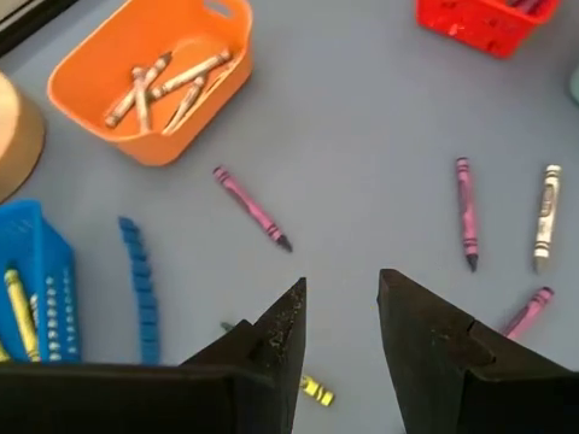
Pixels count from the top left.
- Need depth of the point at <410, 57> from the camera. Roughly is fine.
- 36 cm
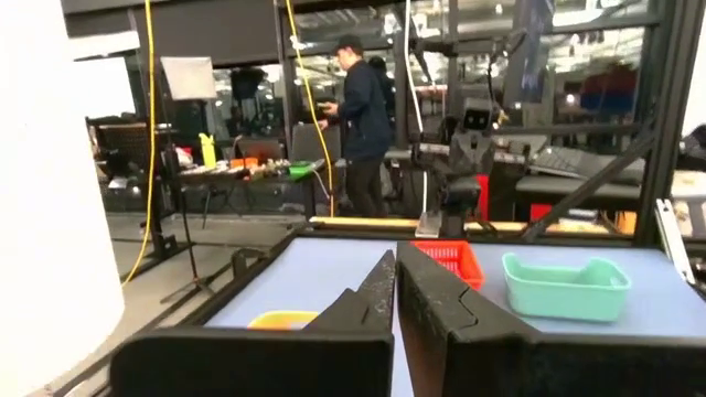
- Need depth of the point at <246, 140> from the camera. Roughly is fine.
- 252 cm
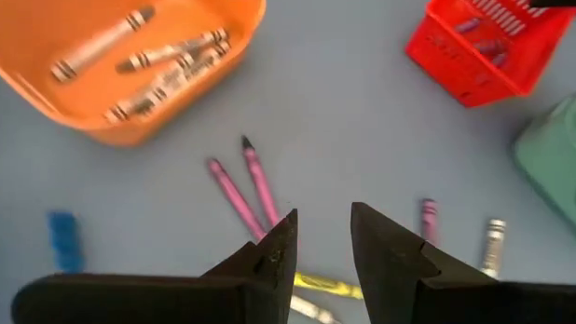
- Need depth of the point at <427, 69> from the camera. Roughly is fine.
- 30 cm
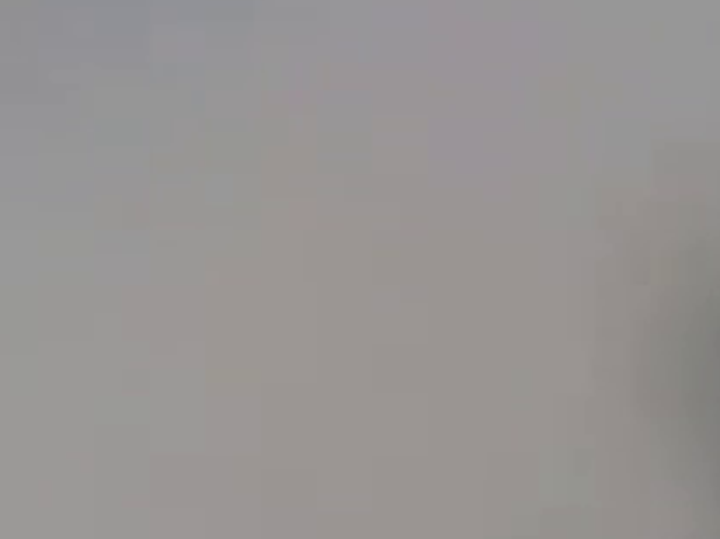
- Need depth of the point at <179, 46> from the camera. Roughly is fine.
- 31 cm
